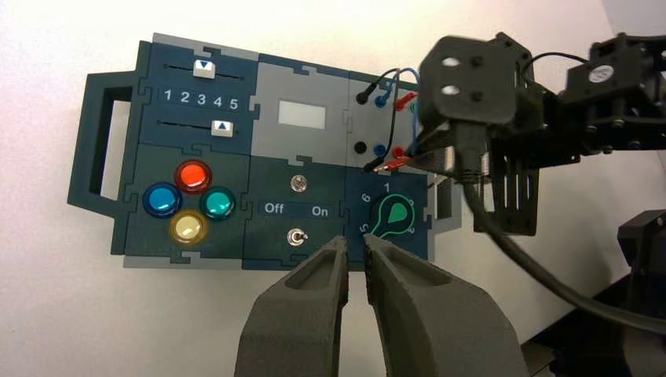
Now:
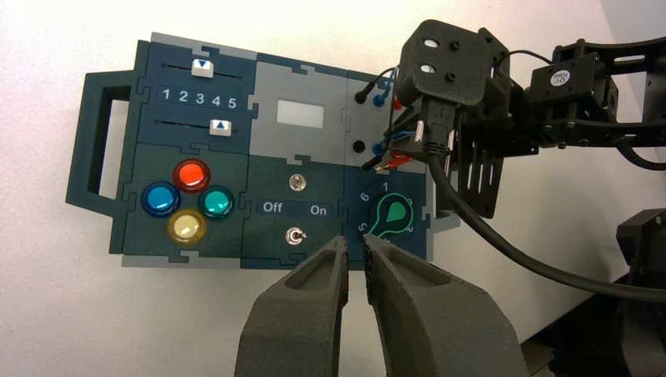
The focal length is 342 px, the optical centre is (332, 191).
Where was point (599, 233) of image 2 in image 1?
[601, 234]
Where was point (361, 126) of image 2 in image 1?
[363, 127]
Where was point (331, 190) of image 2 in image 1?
[332, 191]
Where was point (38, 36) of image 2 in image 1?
[39, 36]
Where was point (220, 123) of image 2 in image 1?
[221, 124]
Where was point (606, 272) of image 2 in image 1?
[607, 273]
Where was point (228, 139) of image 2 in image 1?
[230, 140]
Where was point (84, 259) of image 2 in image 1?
[85, 260]
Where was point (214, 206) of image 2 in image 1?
[216, 207]
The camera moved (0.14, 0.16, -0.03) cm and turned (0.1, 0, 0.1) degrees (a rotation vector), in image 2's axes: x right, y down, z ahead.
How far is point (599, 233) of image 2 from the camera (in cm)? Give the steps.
Same point in image 1: (601, 234)
Lens distortion: small
Corrected for the turn = (601, 234) rotated by (-0.1, 0, -0.1) degrees = (601, 234)
Shift in x = 601 - 599 = 2 px, too small to triangulate
Depth: about 58.4 cm
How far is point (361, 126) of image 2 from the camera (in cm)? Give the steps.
Same point in image 1: (363, 127)
Lens distortion: small
Corrected for the turn = (363, 127) rotated by (-0.1, 0, -0.1) degrees = (363, 128)
Shift in x = 363 - 361 = 2 px, too small to triangulate
Depth: about 37.3 cm
